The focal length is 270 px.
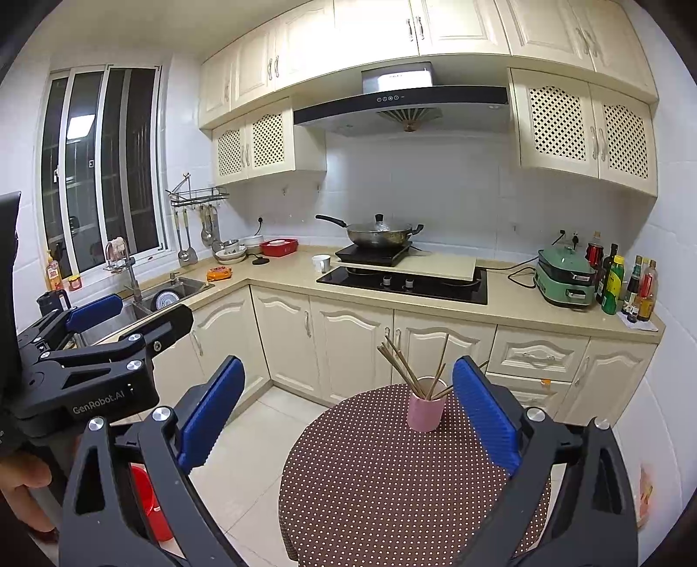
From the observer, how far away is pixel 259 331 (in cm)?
148.1

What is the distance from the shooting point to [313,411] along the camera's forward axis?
1441mm

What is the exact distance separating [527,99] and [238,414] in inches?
84.47

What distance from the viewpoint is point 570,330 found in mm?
703

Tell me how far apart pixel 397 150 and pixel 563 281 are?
3.479 feet

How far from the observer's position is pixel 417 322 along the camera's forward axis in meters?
0.994

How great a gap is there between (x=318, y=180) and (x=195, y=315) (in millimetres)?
1091

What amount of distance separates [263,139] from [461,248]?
1.275m

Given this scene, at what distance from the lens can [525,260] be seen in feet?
3.904

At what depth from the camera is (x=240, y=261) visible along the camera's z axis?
1.678 metres

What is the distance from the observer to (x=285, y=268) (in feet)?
4.811

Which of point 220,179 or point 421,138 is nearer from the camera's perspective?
point 421,138

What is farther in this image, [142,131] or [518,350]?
[142,131]

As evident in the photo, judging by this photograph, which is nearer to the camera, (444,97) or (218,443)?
(444,97)

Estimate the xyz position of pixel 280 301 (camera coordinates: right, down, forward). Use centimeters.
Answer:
(-33.3, 8.4, 130.8)

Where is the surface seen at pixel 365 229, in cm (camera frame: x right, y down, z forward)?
(8.4, -26.1, 126.2)

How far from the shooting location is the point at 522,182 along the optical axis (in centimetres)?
107.1
